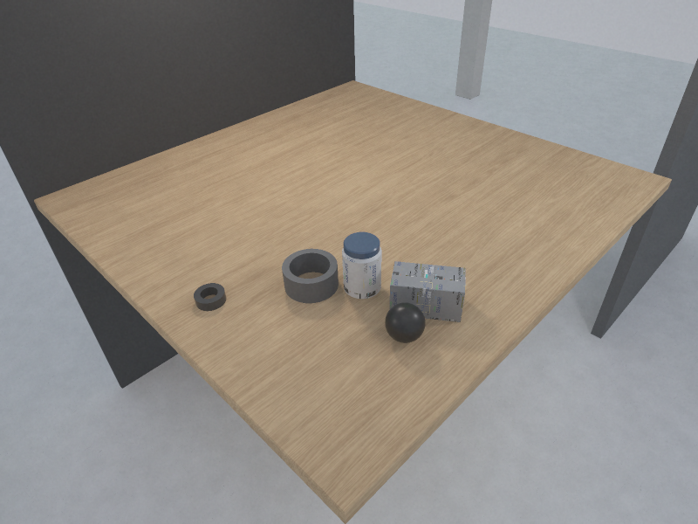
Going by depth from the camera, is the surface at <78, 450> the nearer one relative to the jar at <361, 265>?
No

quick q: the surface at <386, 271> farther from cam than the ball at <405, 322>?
Yes

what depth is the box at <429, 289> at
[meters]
0.842

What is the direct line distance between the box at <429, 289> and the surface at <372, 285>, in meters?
0.113

